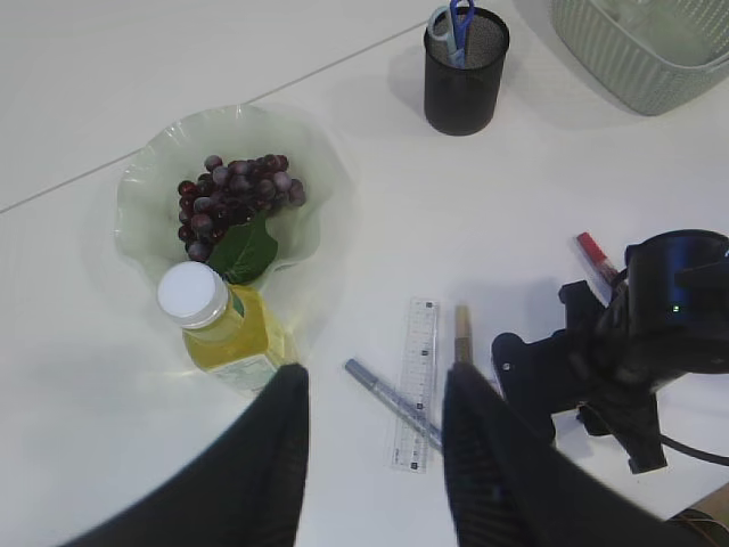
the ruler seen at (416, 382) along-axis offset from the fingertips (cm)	33.8
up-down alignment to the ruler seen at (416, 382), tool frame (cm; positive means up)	-22.1
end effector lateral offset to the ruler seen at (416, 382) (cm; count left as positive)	-4.2
